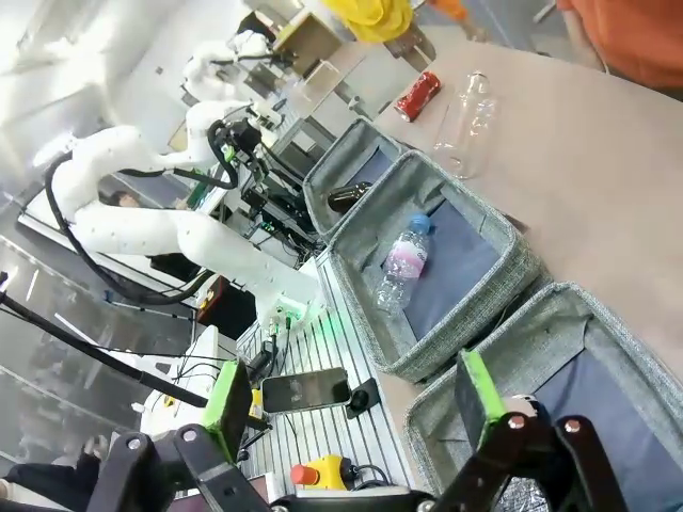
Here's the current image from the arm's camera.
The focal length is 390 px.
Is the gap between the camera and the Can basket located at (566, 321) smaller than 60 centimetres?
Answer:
yep
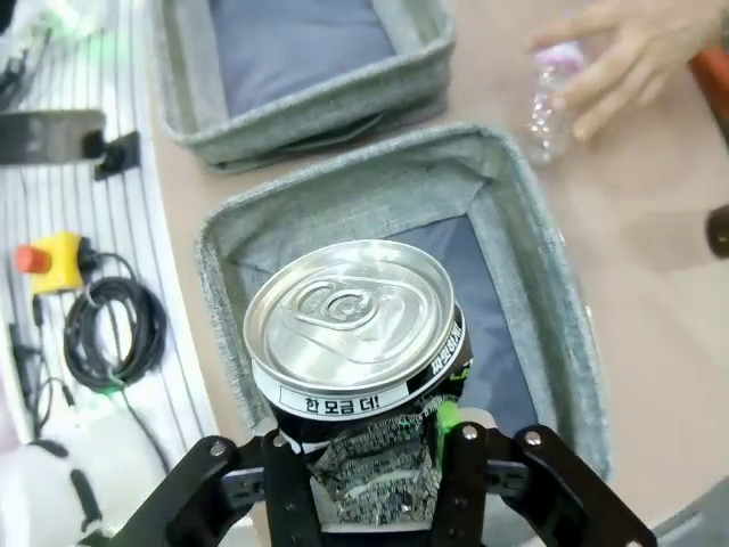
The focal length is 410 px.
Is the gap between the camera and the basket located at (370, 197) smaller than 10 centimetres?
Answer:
nope
